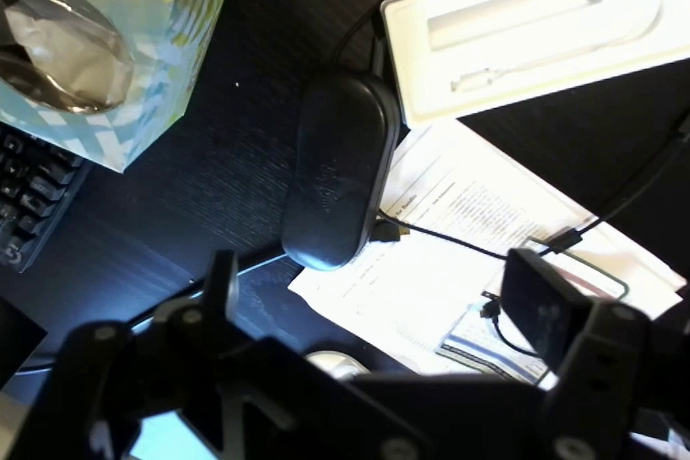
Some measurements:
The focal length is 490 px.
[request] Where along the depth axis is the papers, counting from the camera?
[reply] around 18.7 in
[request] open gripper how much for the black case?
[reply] around 2.8 in
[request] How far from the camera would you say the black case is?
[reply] around 14.9 in
